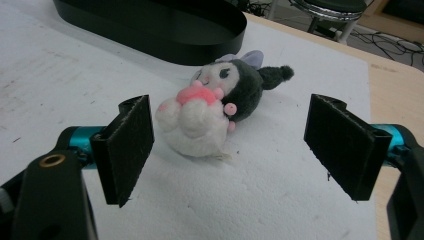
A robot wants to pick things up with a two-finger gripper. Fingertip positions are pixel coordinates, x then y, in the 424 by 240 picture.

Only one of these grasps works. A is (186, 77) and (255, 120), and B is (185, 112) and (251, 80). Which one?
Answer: A

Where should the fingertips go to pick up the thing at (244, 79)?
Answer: [[186, 72], [259, 123]]

